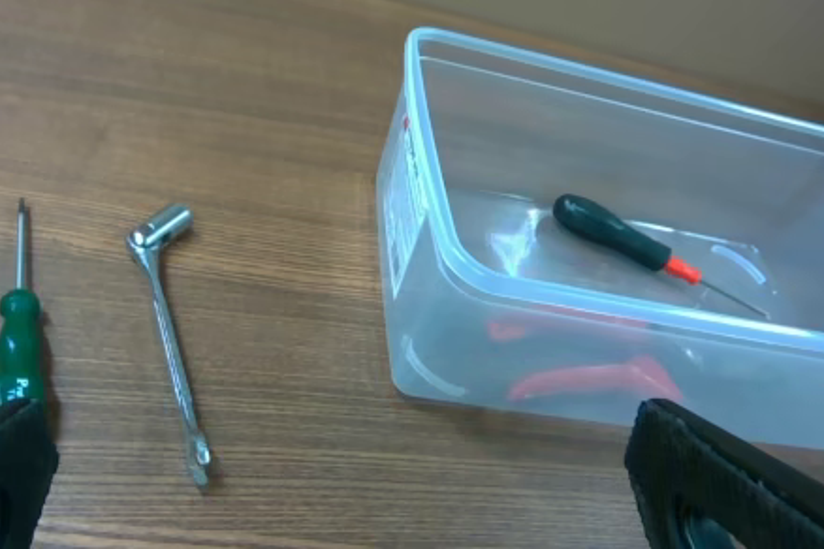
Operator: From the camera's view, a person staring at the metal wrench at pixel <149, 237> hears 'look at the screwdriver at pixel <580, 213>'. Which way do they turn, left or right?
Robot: Right.
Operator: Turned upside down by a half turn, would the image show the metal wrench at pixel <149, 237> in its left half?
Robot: No.
